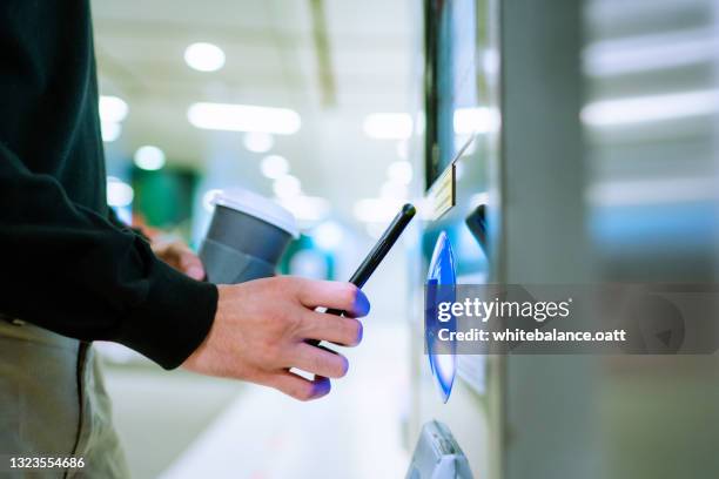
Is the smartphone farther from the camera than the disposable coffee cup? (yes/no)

no

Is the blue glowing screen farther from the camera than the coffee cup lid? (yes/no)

no

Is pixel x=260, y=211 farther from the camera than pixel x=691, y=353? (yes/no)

yes

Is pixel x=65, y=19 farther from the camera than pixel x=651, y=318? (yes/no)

yes

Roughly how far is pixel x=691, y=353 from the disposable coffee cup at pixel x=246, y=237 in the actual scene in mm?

roughly 473 mm

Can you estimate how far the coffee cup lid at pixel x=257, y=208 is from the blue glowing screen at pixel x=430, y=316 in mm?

roughly 231 mm

